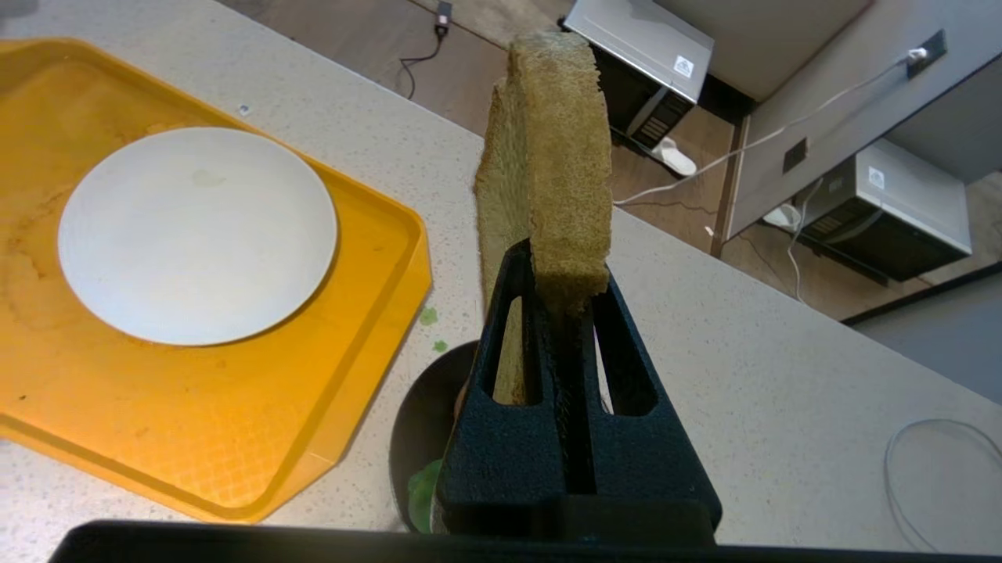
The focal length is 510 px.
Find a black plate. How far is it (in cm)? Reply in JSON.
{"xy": [423, 427], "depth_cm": 41.7}
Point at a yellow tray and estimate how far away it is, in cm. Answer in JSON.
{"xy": [210, 427], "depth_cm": 38.1}
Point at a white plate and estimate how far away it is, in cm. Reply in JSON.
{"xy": [200, 221], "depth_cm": 42.4}
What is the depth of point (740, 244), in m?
1.805
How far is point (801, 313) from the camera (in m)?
0.603
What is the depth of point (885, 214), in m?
1.695
